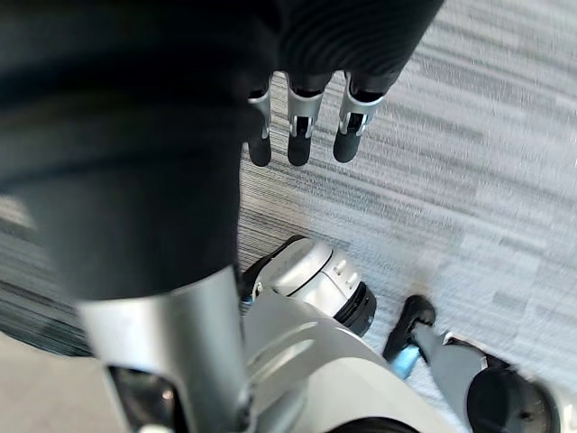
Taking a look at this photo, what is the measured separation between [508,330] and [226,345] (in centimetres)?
72.3

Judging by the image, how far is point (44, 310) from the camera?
0.585m

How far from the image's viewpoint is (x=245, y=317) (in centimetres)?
30.7

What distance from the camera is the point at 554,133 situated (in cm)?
57.0

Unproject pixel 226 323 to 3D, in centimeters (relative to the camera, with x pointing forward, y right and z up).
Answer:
(7.5, -1.5, -2.7)

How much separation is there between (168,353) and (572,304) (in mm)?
841

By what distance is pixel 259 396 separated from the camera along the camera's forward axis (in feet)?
0.464

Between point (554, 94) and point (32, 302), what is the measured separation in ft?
3.983

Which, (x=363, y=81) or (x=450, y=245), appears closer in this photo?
(x=363, y=81)

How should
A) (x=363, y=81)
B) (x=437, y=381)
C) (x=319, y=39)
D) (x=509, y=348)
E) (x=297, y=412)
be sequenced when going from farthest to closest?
(x=509, y=348) > (x=437, y=381) > (x=297, y=412) > (x=363, y=81) > (x=319, y=39)

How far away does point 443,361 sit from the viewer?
0.403 meters

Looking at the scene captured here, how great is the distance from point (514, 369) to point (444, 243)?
1.037ft

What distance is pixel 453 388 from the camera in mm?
357

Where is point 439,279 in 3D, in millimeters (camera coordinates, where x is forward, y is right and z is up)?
(571, 332, -109)

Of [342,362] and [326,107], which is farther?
[326,107]

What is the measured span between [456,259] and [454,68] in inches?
15.87

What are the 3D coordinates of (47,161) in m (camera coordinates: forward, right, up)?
(0.046, -0.039, 0.011)

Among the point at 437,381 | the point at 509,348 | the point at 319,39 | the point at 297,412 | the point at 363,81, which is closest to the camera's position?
the point at 319,39

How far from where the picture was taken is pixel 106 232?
0.052m

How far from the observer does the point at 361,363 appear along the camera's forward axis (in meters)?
0.154

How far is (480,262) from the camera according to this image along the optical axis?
570 mm

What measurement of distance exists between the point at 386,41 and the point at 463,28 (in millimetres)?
721

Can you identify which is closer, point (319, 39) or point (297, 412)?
point (319, 39)
